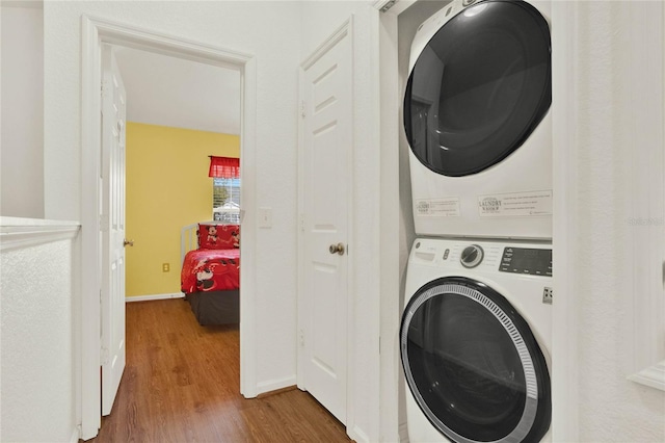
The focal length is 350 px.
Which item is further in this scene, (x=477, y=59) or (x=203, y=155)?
(x=203, y=155)

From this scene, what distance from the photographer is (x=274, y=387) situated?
82.2 inches

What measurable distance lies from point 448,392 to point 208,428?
124 centimetres

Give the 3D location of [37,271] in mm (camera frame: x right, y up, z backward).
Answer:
(-890, -152, -1060)

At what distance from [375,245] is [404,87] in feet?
2.24

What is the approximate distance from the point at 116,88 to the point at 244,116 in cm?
83

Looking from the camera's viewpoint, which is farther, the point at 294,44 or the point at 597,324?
the point at 294,44

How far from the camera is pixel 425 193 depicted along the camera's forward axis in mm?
1283

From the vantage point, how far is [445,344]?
45.5 inches

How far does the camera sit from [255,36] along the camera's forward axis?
2.10 meters

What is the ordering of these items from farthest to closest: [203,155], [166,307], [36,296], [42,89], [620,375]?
[203,155] > [166,307] > [42,89] > [36,296] > [620,375]

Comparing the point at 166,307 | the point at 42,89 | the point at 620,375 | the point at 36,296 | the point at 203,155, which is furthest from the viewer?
the point at 203,155

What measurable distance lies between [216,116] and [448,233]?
4.04m

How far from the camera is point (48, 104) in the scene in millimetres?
1645

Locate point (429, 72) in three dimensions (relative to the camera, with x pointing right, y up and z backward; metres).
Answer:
(0.35, 0.54, -1.26)

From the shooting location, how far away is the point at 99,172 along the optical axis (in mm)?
1751

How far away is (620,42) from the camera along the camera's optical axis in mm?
729

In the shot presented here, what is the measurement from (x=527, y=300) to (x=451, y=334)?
30 cm

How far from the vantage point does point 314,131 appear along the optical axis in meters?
2.03

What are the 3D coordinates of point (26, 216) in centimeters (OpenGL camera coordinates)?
(-162, 2, -186)

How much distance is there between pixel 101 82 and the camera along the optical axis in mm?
1791

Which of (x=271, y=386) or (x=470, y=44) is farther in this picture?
(x=271, y=386)

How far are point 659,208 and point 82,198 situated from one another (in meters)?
2.10
